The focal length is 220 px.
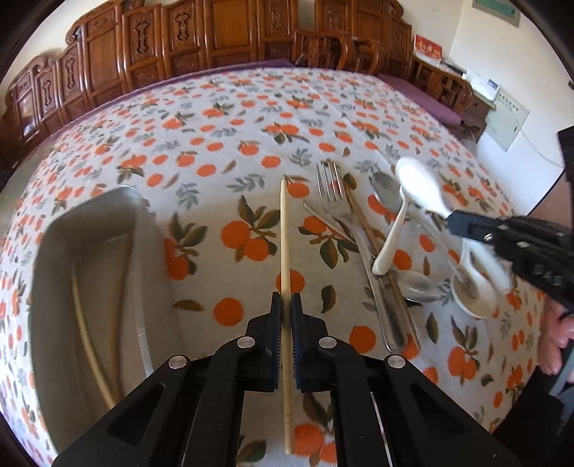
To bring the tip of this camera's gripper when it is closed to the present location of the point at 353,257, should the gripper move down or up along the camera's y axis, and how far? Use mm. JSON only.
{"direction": "up", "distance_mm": 24}

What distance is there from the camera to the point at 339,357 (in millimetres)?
65

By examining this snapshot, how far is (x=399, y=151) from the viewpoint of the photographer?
268 mm

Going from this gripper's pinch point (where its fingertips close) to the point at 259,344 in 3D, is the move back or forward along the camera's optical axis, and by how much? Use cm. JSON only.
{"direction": "back", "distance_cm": 5.5}

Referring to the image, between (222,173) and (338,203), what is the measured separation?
0.398 ft

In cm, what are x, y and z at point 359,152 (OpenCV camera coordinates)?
(9.2, -11.6, 25.2)

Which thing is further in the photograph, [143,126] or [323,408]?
[143,126]

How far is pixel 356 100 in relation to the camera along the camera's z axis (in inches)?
14.24

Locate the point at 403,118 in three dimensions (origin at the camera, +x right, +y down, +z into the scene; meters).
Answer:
(0.236, -0.255, 0.347)

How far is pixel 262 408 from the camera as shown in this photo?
11.2cm

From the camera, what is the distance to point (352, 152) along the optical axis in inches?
9.93

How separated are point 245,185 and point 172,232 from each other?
8.3 cm

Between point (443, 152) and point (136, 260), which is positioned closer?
point (136, 260)

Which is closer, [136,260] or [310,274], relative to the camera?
[136,260]

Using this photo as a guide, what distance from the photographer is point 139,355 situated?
0.118 meters

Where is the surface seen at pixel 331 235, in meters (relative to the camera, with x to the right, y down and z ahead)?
(0.038, -0.008, 0.184)

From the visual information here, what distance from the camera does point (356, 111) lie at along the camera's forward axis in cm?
32.6

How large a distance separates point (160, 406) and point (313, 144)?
27.9 cm

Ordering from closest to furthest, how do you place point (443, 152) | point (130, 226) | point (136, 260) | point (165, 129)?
1. point (136, 260)
2. point (130, 226)
3. point (165, 129)
4. point (443, 152)

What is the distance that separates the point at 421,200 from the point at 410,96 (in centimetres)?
96.2

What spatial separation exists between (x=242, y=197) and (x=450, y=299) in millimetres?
218

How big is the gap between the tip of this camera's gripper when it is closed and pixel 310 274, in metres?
0.040

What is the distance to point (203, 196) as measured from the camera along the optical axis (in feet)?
0.647

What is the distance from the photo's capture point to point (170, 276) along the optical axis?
0.154 metres

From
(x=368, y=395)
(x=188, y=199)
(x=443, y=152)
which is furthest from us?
(x=443, y=152)

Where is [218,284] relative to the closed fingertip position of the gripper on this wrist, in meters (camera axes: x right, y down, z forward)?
(-0.050, -0.005, 0.024)

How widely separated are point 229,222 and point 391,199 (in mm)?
162
